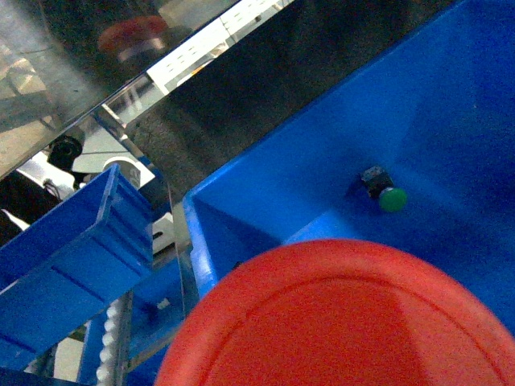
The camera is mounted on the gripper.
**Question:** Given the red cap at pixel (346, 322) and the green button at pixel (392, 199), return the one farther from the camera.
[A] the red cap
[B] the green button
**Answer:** B

